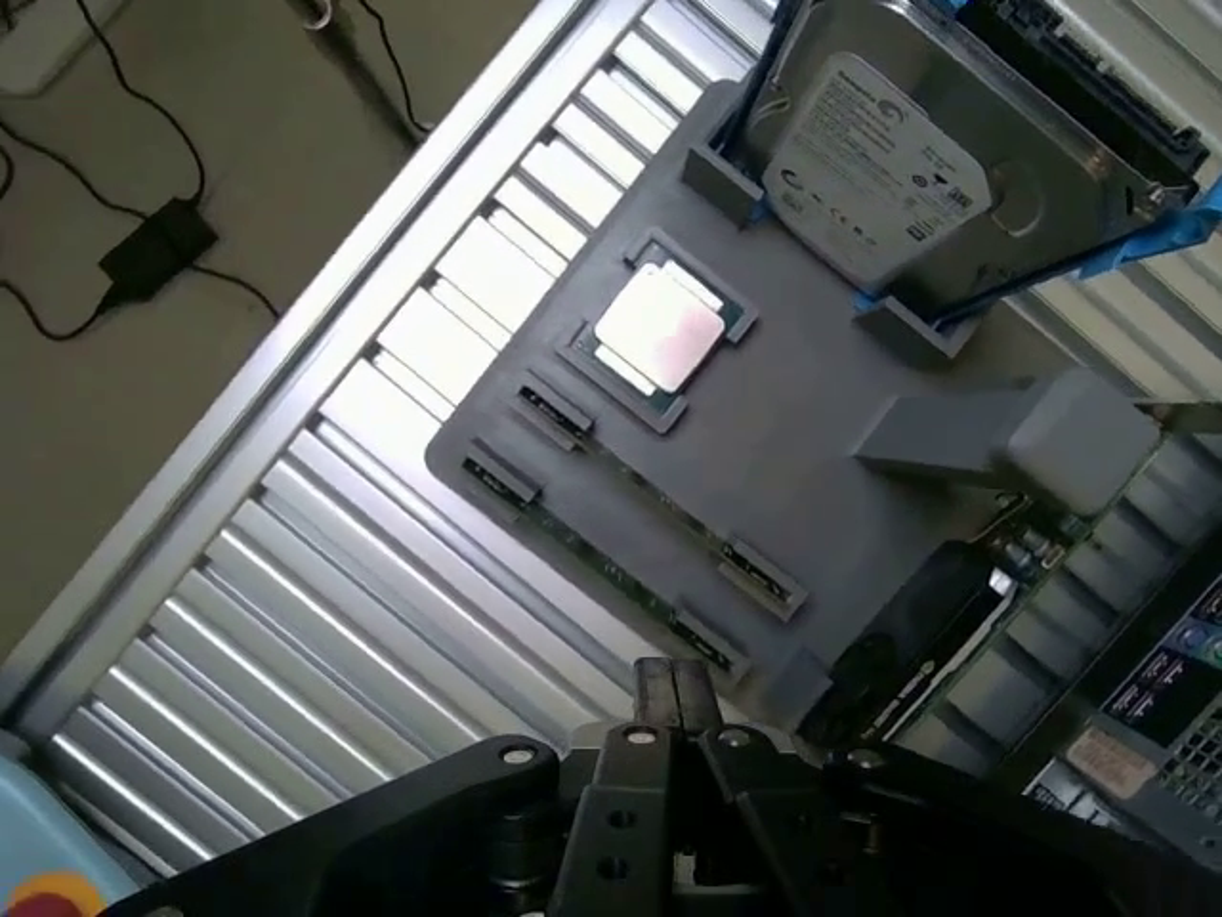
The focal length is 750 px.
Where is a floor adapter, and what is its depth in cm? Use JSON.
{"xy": [155, 245], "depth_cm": 115.5}
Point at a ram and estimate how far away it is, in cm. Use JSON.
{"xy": [617, 566], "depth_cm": 32.0}
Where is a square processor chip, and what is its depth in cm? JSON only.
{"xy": [659, 335], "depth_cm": 30.2}
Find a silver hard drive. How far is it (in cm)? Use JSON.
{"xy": [898, 155], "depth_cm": 21.4}
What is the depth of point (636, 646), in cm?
32.7
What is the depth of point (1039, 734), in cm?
31.6
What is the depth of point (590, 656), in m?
0.331
